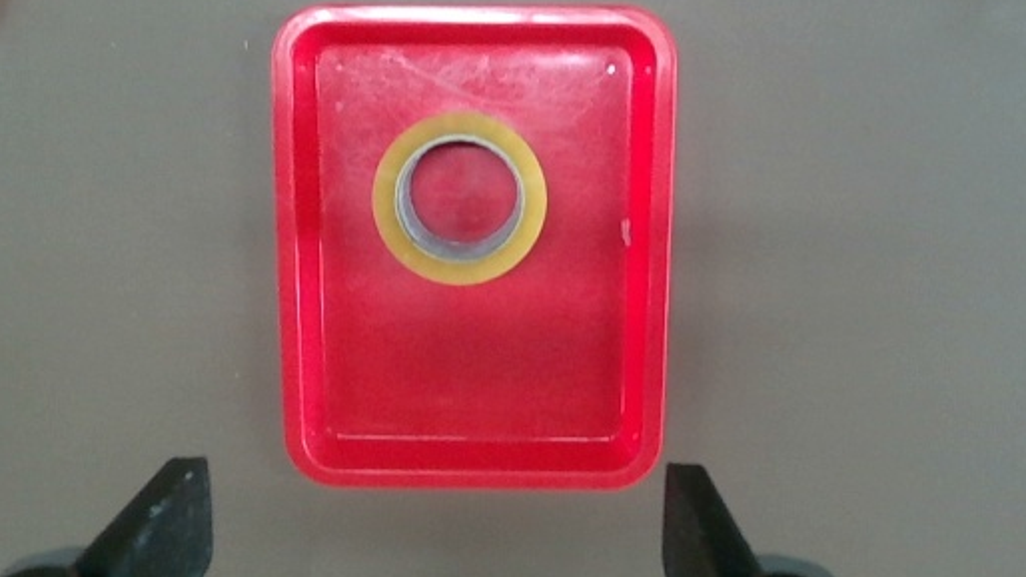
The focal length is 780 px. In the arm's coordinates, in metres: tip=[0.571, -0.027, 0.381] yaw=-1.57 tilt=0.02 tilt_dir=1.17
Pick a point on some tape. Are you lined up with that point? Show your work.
Tape: at (448, 262)
Where the gripper would land: (486, 225)
Offset right in the image ≈ -0.024 m
Offset up in the image ≈ -0.017 m
Image right, in the arm's axes = (cos(yaw), sin(yaw)) = (cos(-1.57), sin(-1.57)) = (0.001, -1.000)
Image up, in the arm's axes = (-sin(yaw), cos(yaw)) = (1.000, 0.001)
Move = offset right × image right + offset up × image up = -0.024 × (0.001, -1.000) + (-0.017) × (1.000, 0.001) = (-0.017, 0.024) m
Target = tip + move = (0.571, -0.027) + (-0.017, 0.024) = (0.554, -0.003) m
Distance to move = √((-0.017)² + 0.024²) = 0.029 m
Lined up (within 0.02 m)? 0.029 ≥ 0.02, so no
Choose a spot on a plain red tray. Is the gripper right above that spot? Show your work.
Plain red tray: at (519, 378)
Where the gripper would land: (486, 225)
Offset right in the image ≈ 0.023 m
Offset up in the image ≈ -0.113 m
Image right, in the arm's axes = (cos(yaw), sin(yaw)) = (cos(-1.57), sin(-1.57)) = (0.001, -1.000)
Image up, in the arm's axes = (-sin(yaw), cos(yaw)) = (1.000, 0.001)
Move = offset right × image right + offset up × image up = 0.023 × (0.001, -1.000) + (-0.113) × (1.000, 0.001) = (-0.113, -0.023) m
Target = tip + move = (0.571, -0.027) + (-0.113, -0.023) = (0.458, -0.050) m
Distance to move = √((-0.113)² + (-0.023)²) = 0.115 m
Lined up (within 0.02 m)? 0.115 ≥ 0.02, so no
